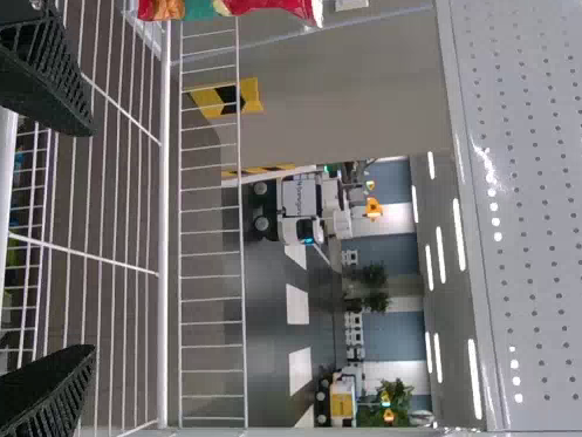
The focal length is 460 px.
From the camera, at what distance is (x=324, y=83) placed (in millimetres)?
1673

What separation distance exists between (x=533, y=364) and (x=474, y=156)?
0.22 metres

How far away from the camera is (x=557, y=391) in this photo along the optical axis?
0.45m

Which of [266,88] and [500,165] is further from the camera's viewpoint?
[266,88]

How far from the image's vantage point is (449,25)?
553mm

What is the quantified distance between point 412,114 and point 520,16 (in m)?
1.37

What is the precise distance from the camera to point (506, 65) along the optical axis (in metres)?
0.53

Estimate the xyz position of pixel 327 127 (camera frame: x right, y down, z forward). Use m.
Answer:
(0.151, -0.386, 1.980)

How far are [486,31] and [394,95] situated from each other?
1.23 metres

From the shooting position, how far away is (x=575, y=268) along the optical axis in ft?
1.55

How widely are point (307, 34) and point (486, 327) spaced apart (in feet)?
4.50

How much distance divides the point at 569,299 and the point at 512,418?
5.20 inches

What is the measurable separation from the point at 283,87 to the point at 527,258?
1355 mm

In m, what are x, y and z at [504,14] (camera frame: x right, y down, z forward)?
(0.244, -0.234, 0.546)

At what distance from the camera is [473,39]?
54.5 centimetres

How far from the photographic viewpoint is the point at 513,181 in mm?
502

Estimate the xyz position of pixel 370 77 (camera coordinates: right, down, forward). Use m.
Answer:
(0.275, -0.489, 1.637)

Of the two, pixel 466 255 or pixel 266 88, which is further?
pixel 266 88

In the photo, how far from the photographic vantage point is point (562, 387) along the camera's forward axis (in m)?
0.45

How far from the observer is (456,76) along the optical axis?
0.54 m

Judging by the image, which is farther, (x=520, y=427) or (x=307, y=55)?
(x=307, y=55)
